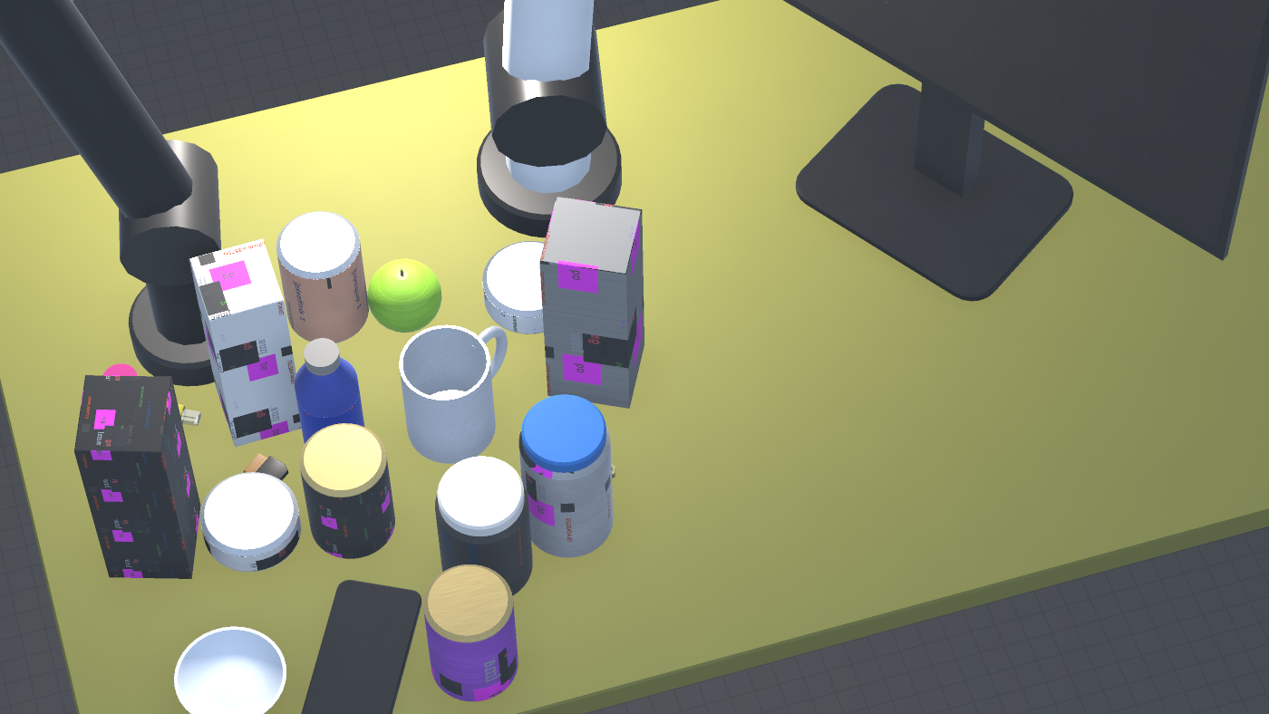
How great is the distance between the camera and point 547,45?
9.585 feet

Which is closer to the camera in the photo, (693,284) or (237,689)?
(237,689)

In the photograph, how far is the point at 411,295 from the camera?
3.01 m

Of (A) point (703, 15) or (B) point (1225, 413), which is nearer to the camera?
(B) point (1225, 413)

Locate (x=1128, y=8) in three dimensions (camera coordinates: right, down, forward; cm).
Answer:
(40.3, -28.4, 274.7)

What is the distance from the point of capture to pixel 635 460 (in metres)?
2.97

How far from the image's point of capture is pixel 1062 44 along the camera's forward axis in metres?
2.84

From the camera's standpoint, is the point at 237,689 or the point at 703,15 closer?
the point at 237,689

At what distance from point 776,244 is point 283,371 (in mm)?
488

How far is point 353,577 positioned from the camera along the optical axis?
9.541ft

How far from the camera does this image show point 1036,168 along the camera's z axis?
10.289ft

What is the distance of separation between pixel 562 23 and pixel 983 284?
0.47 meters

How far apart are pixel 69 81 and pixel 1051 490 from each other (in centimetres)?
92.1

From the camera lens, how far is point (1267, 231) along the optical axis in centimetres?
310.5

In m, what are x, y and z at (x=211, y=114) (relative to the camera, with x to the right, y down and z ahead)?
(-0.525, -0.301, 4.182)

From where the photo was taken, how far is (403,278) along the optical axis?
3.01 m

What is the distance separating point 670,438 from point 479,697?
31.1 cm
